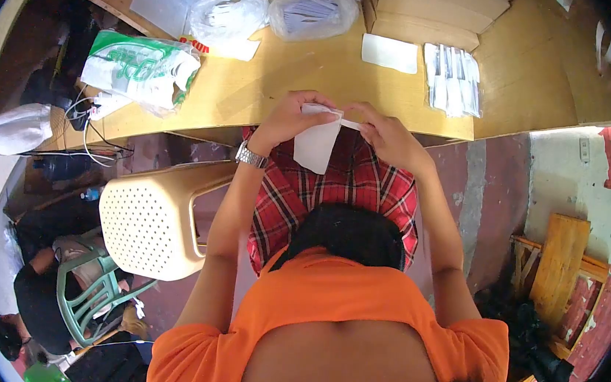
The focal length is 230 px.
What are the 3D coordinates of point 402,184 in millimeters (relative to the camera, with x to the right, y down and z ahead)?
(216, -16, 473)

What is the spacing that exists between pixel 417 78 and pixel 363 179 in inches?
10.30

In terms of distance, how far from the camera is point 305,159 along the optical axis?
401mm

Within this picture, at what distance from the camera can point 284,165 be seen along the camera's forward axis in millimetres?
527

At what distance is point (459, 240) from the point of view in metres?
0.31

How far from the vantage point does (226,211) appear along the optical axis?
0.33m

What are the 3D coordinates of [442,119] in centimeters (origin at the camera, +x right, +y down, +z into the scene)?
(30.1, -15.6, 41.5)

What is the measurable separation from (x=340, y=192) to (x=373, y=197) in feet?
0.23

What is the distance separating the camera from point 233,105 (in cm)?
44.5

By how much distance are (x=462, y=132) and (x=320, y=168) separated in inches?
13.71

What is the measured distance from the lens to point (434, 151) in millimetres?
979

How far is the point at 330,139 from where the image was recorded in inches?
14.30

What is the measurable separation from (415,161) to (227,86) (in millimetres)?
402

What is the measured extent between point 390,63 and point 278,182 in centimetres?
35.8

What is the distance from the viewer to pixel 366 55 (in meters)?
0.41

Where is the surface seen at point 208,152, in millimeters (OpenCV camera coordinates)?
(-464, -184, 1009)

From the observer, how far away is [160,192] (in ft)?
1.43
